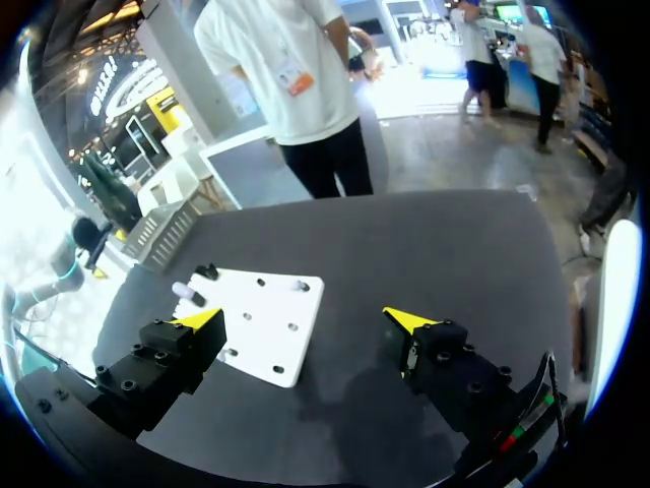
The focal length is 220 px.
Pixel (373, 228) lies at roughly 334 mm from the camera.
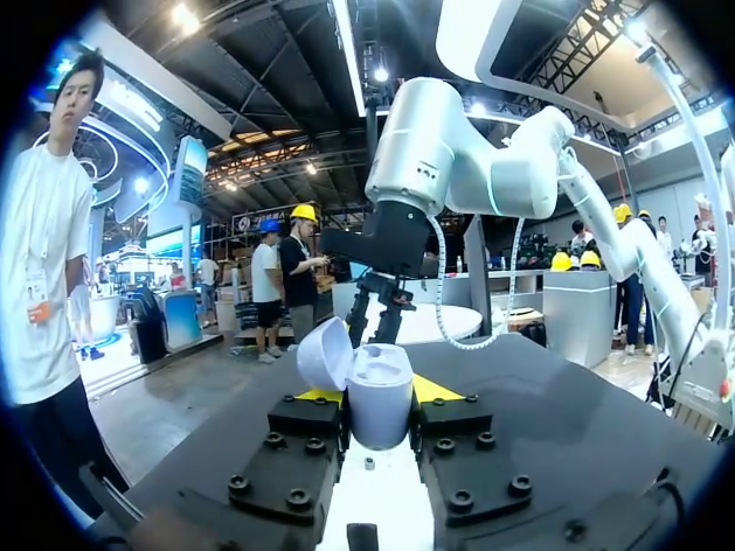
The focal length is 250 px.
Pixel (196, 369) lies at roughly 2014 mm from the camera.
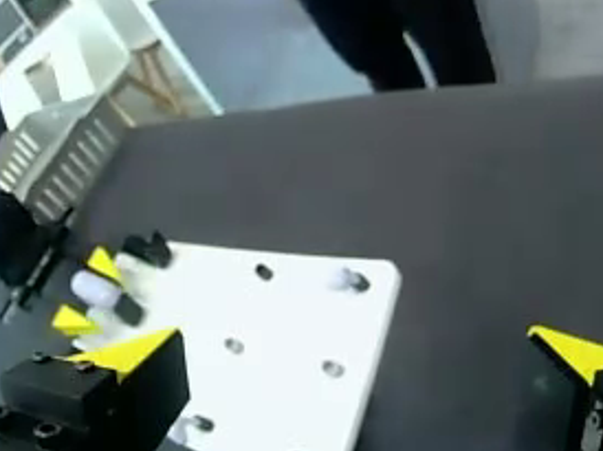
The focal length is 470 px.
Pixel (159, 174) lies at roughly 526 mm from the camera.
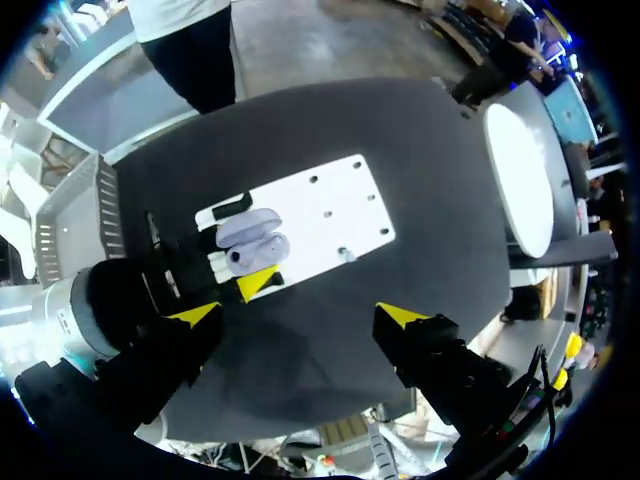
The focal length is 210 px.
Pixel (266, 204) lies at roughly 317 mm from the camera.
